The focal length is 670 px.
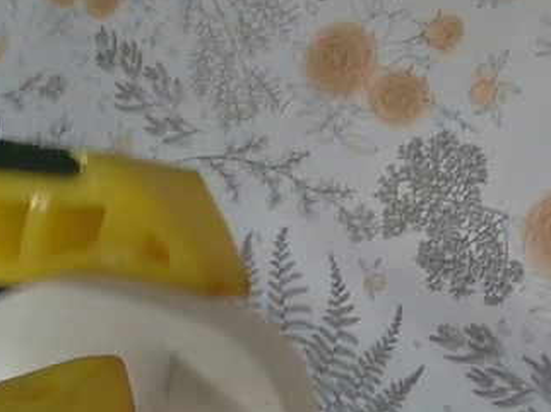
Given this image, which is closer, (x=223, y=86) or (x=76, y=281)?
(x=76, y=281)

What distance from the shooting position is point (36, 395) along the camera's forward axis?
0.087 m

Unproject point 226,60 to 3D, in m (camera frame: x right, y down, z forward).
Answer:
(-0.027, -0.082, 0.379)

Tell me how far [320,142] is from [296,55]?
0.052m

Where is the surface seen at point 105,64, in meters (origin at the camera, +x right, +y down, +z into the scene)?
(-0.104, -0.088, 0.422)

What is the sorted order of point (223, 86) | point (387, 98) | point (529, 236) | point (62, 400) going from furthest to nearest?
point (223, 86) → point (387, 98) → point (529, 236) → point (62, 400)

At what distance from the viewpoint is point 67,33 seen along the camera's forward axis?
443 millimetres

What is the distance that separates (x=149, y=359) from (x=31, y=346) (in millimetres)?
21

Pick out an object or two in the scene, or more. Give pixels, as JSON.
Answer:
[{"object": "case", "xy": [139, 406]}]

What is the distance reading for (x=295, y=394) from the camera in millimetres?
108

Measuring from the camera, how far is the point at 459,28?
0.316 m

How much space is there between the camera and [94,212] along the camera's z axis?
12.9 centimetres

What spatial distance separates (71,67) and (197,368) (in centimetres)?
36.5

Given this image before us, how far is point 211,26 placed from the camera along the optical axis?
1.275ft

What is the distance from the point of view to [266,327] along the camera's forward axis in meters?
0.113

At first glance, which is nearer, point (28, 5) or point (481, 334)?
point (481, 334)

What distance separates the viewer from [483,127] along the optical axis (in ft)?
0.994

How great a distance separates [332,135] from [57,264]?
229 millimetres
